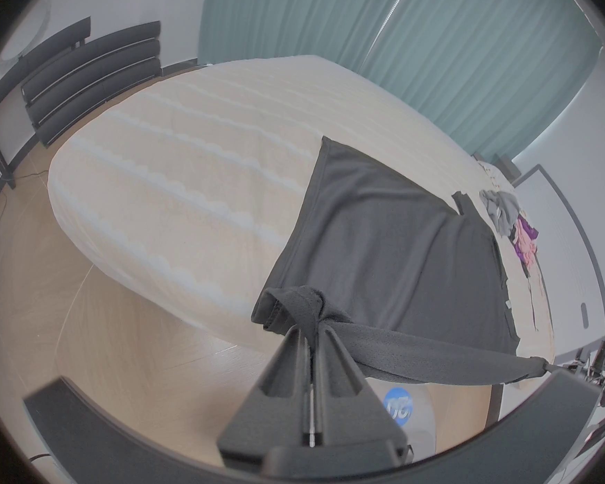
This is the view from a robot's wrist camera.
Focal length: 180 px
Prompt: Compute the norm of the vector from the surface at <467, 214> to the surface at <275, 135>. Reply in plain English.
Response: Straight-line distance, the surface at <467, 214> to the surface at <275, 135>: 50.9 cm.

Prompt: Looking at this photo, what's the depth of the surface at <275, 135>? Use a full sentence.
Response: The surface at <275, 135> has a depth from the camera of 26.1 cm.

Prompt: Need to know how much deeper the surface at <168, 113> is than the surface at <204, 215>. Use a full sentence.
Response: Behind the surface at <204, 215>, at a greater camera distance, sits the surface at <168, 113>, by 4.5 cm.

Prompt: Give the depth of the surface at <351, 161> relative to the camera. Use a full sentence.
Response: The surface at <351, 161> sits 28.3 cm from the camera.

